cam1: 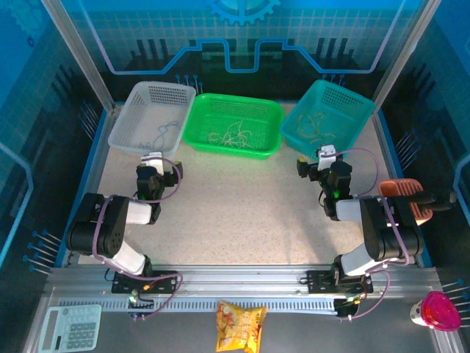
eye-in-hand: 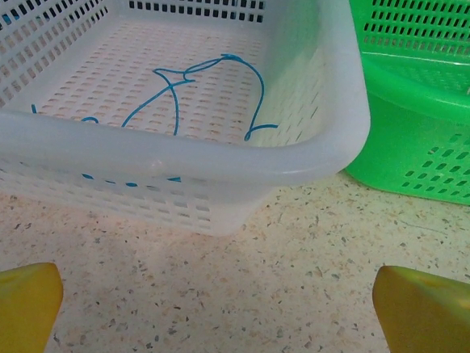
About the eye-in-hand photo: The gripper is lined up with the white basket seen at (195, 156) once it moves 0.6 centimeters to the left and 3.6 centimeters up.
